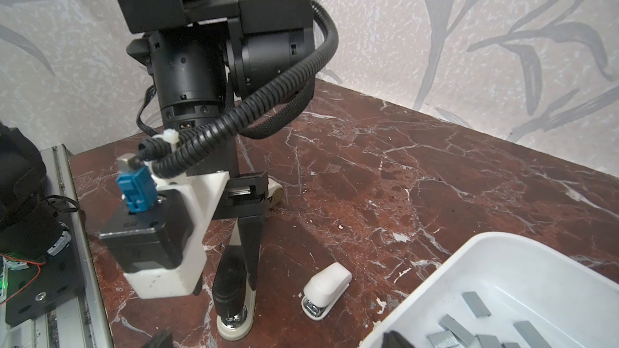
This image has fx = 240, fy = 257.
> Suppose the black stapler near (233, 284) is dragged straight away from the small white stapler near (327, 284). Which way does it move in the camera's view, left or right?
Left
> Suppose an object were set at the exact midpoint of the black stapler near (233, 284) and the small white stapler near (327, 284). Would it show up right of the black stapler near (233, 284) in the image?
Yes
